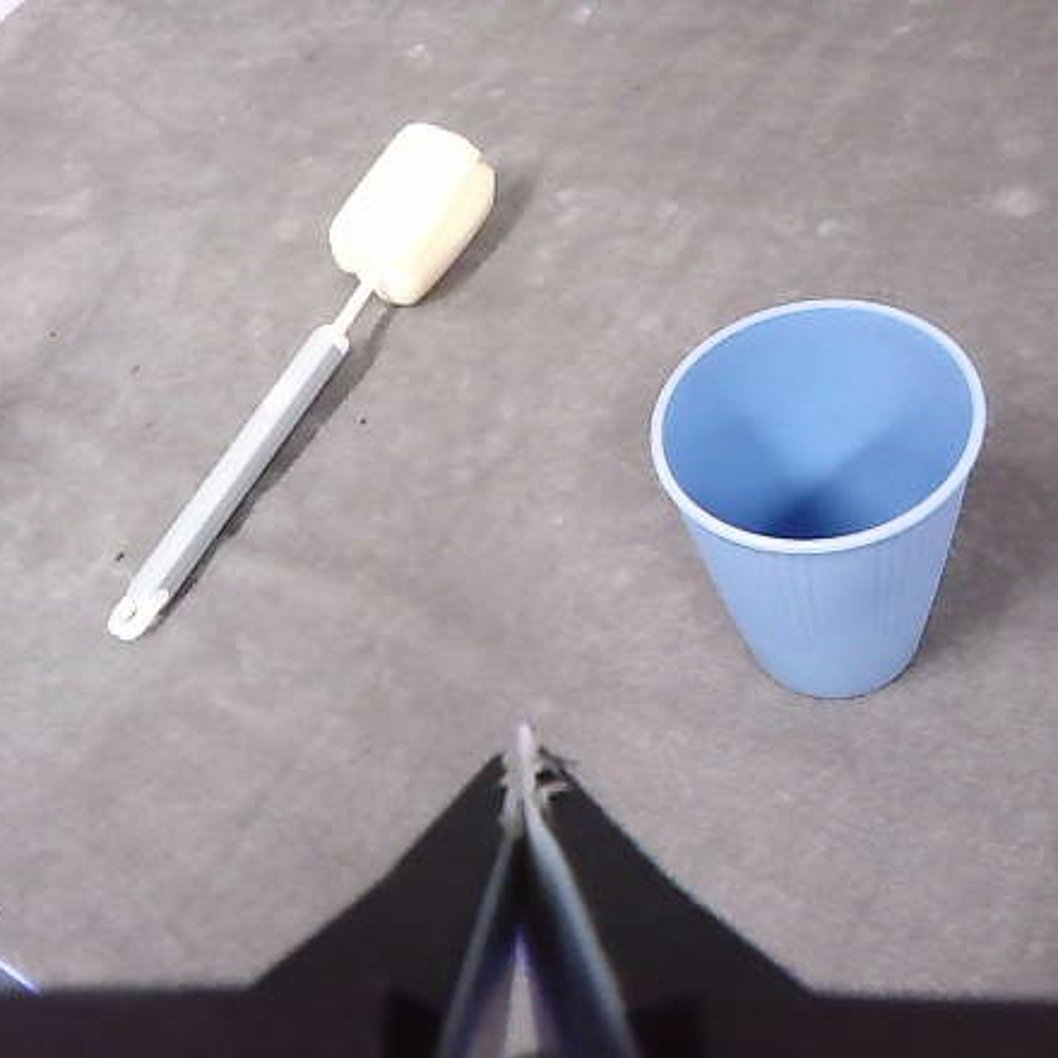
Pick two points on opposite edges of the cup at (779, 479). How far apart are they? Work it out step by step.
True size ≈ 7.9 cm
Opposite edges: (650, 440), (953, 532)
Size in pixels = √((953 − 650)² + (532 − 440)²) = 317 px
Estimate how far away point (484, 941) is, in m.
0.10
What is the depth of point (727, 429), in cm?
31.4
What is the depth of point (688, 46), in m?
0.57
